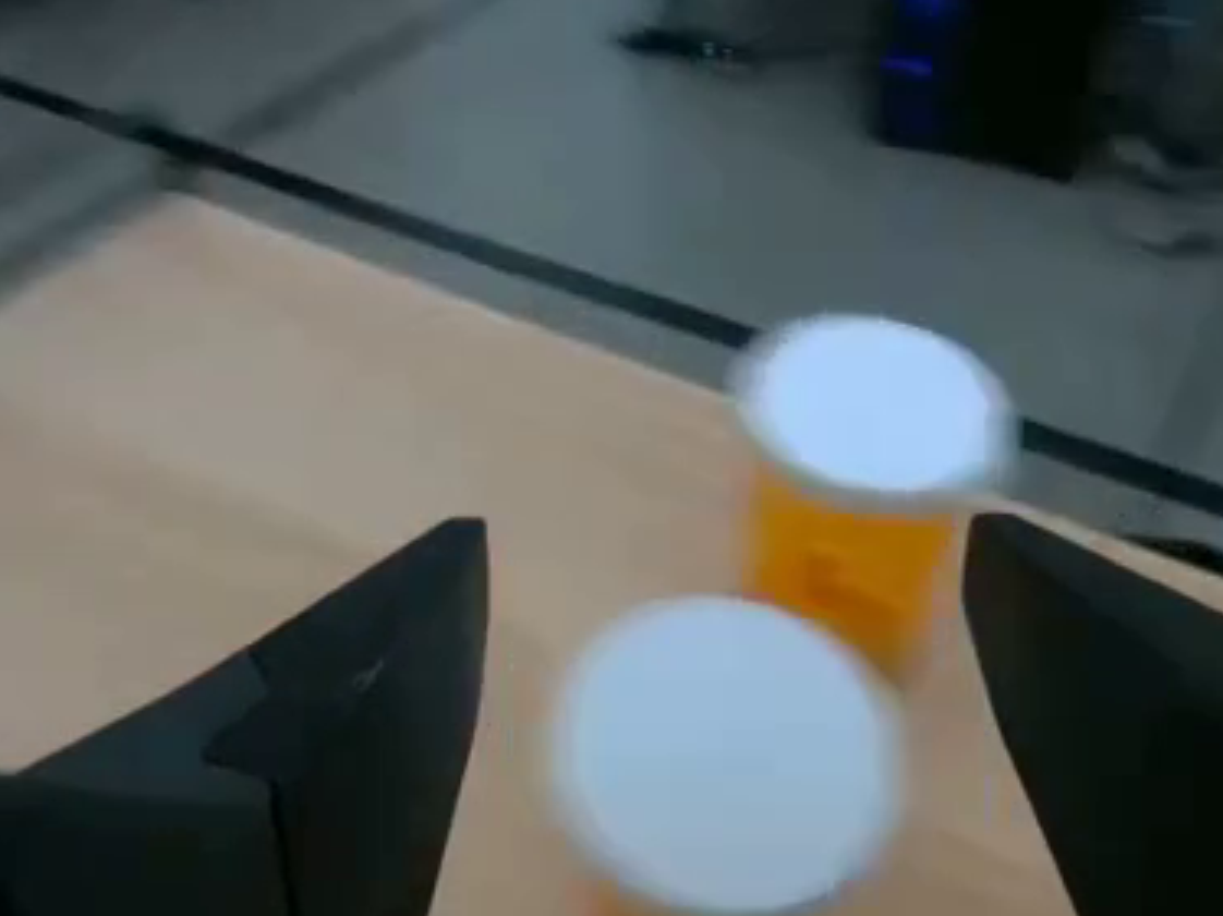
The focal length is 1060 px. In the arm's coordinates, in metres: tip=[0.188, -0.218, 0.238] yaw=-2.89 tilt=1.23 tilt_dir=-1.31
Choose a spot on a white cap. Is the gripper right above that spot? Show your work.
White cap: pixel (724, 724)
Spot straight below the gripper: (708, 745)
Gap right in the picture ≈ 0.003 m
Gap up in the picture ≈ 0.002 m
Picture right, in the arm's axes = (cos(yaw), sin(yaw)) = (cos(-2.89), sin(-2.89)) = (-0.969, -0.249)
Picture up, in the arm's axes = (-sin(yaw), cos(yaw)) = (0.249, -0.969)
Move = gap right · picture right + gap up · picture up = 0.003 · (-0.969, -0.249) + 0.002 · (0.249, -0.969) = (-0.002, -0.003) m
New position = tip + move = (0.188, -0.218) + (-0.002, -0.003) = (0.186, -0.221) m
Length of the move = √((-0.002)² + (-0.003)²) = 0.004 m
Lined up (within 0.02 m)? 0.004 < 0.02, so yes
